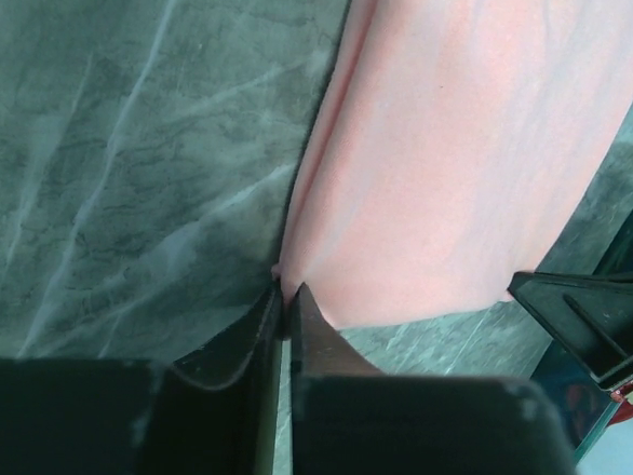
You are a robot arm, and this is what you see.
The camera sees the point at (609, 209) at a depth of 15.7 inches.
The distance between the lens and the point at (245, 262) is 5.4 inches.
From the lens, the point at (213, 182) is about 4.6 inches away.
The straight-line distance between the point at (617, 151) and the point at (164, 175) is 14.2 inches.
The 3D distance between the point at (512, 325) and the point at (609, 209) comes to 5.9 inches.
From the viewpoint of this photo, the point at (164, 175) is 4.2 inches away.
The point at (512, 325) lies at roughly 14.5 inches from the camera.
